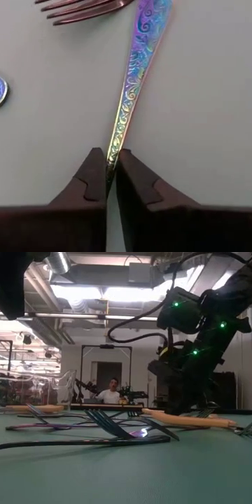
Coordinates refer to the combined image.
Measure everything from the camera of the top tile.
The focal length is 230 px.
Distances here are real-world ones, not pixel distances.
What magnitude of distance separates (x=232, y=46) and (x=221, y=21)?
0.013 metres

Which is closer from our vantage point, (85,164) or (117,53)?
(85,164)

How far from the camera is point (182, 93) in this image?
10.8 cm

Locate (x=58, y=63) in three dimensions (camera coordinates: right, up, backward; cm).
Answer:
(-3.2, 3.0, -10.5)

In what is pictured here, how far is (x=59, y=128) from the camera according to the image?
0.329 ft

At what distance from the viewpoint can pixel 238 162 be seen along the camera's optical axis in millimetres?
105

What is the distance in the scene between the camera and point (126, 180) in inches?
3.16

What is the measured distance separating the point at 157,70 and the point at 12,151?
7.6 cm

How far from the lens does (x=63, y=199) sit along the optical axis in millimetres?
60

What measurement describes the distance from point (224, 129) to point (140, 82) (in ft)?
0.137

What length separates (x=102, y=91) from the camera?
0.343 feet

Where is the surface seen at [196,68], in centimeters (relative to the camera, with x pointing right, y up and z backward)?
(3.2, 2.6, -11.0)

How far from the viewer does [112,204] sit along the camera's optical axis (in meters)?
0.098

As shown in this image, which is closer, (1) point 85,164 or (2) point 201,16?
(1) point 85,164

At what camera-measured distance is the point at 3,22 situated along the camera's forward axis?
10.6 cm

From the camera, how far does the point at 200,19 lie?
114mm

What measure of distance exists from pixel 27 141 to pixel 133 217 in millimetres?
57

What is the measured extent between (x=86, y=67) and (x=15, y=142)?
0.048m

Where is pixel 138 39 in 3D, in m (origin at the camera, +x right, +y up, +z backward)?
(0.005, 0.041, -0.109)

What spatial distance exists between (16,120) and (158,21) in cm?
8.1
